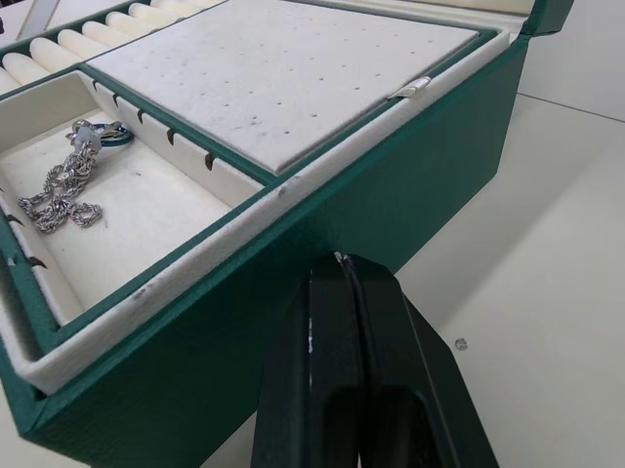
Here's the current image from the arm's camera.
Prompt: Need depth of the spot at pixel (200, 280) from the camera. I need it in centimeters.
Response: 7.5 centimeters.

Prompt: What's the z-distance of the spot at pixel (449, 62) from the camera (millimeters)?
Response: Roughly 112 millimeters.

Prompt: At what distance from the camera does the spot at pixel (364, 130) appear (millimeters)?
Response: Its depth is about 91 millimeters.

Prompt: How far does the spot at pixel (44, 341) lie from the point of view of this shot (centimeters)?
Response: It's roughly 7.0 centimeters from the lens.

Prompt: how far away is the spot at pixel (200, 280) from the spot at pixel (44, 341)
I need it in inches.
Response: Best guess: 1.2 inches.

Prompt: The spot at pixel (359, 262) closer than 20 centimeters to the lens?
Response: yes

